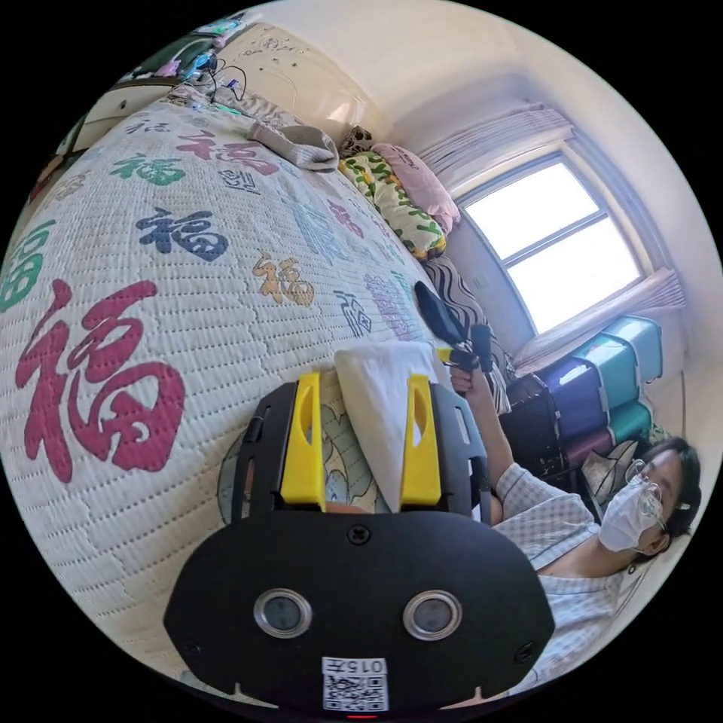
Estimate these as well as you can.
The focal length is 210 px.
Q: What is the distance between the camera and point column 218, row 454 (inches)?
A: About 3.9 inches
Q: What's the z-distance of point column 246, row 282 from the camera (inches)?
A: About 6.3 inches
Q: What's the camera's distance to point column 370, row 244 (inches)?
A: About 20.3 inches
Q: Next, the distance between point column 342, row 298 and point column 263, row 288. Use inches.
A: About 4.6 inches
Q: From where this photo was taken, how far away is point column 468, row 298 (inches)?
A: About 53.8 inches
